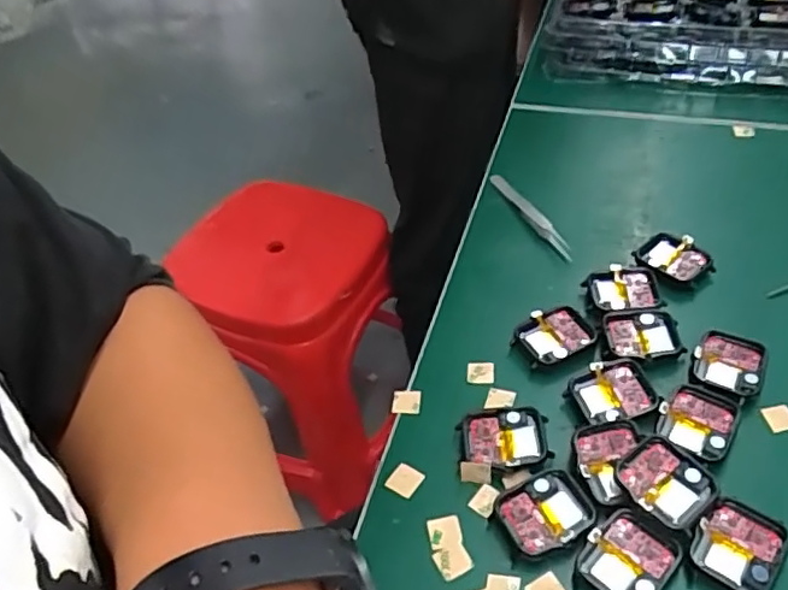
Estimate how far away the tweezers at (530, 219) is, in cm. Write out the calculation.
Opposite edges: (494, 174), (572, 259)
True size parallel to the image plane ≈ 8.4 cm
Size in pixels = √((572 − 494)² + (259 − 174)²) = 115 px
Focal length ≈ 690 px
Distance from the camera = focal length × true size ÷ size in pixels = 690 × 8.4 ÷ 115 = 50.4 cm
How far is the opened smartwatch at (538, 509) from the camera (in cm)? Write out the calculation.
Opposite edges: (508, 539), (581, 494)
True size parallel to the image plane ≈ 4.2 cm
Size in pixels = √((581 − 508)² + (539 − 494)²) = 86 px
Distance from the camera = focal length × true size ÷ size in pixels = 690 × 4.2 ÷ 86 = 33.7 cm
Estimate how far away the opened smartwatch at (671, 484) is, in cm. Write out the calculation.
Opposite edges: (628, 454), (703, 511)
True size parallel to the image plane ≈ 4.6 cm
Size in pixels = √((703 − 628)² + (511 − 454)²) = 94 px
Distance from the camera = focal length × true size ÷ size in pixels = 690 × 4.6 ÷ 94 = 33.8 cm
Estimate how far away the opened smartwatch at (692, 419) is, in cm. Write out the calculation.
Opposite edges: (660, 406), (733, 438)
True size parallel to the image plane ≈ 4.3 cm
Size in pixels = √((733 − 660)² + (438 − 406)²) = 80 px
Distance from the camera = focal length × true size ÷ size in pixels = 690 × 4.3 ÷ 80 = 37.1 cm
